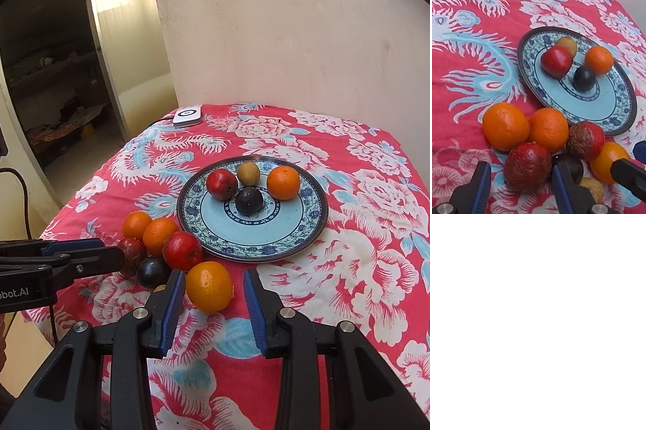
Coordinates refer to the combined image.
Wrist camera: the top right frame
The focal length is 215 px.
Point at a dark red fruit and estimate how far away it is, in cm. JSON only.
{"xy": [527, 166], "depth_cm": 12.6}
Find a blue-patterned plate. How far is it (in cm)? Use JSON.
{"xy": [613, 105], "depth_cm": 22.4}
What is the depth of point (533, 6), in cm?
29.5
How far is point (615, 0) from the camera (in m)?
0.49
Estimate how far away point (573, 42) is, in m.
0.22
